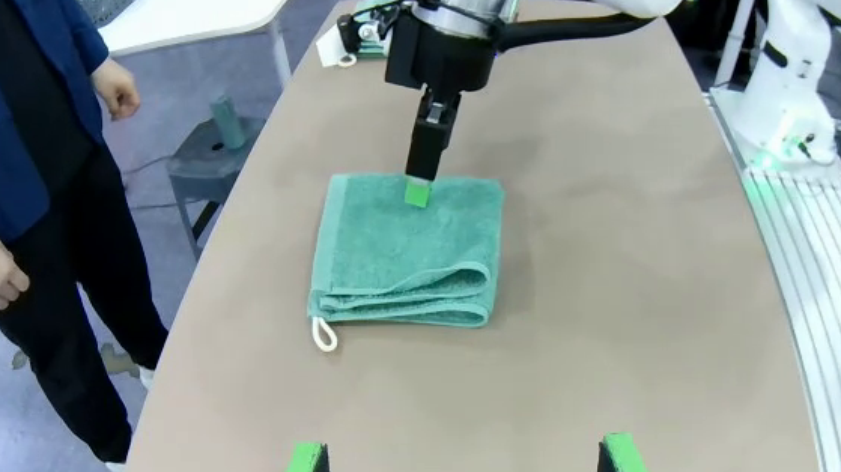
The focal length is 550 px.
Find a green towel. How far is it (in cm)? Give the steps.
Pixel: (393, 260)
Edge pixels: (317, 245), (499, 254)
Size in pixels = sqrt((499 - 317)^2 + (254 - 245)^2) = 182 px
True size: about 18.0 cm
Depth = focal length * true size / size in pixels = 550 * 18.0 / 182 = 54.4 cm
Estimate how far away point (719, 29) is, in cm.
199.3
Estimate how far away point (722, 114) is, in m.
0.88
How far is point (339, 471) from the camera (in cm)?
40.2
